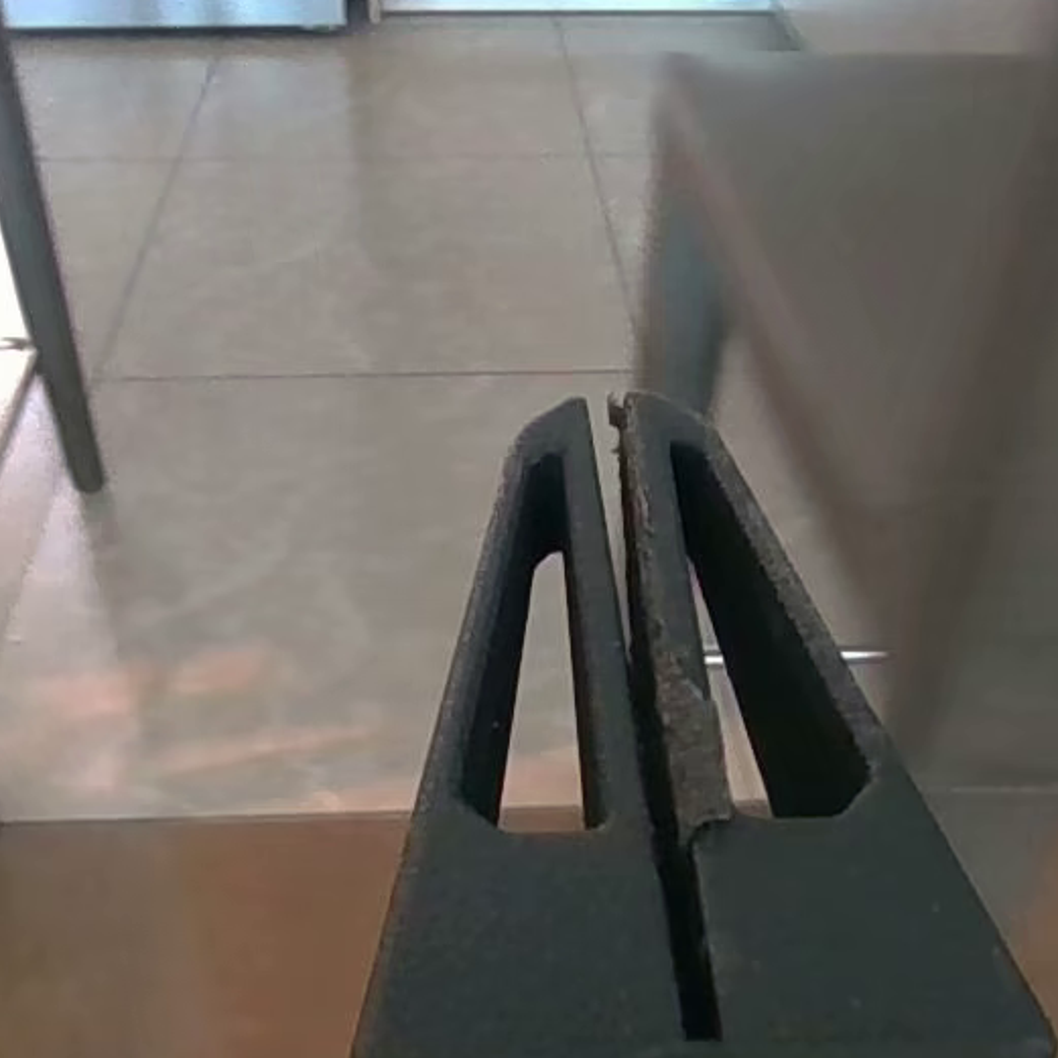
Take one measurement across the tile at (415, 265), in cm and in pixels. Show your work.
Actual size ≈ 59.9 cm
Endpoints: (141, 270), (610, 263)
Size in pixels = √((610 - 141)² + (270 - 263)²) = 469 px
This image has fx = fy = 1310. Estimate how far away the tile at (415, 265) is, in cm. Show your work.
Depth = focal length × actual size / size in pixels = 1310 × 59.9 / 469 = 167.3 cm
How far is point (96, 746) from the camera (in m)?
1.02
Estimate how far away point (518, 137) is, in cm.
201.6
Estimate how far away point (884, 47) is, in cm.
172.9
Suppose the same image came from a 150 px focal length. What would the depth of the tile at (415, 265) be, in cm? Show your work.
Depth = focal length × actual size / size in pixels = 150 × 59.9 / 469 = 19.2 cm
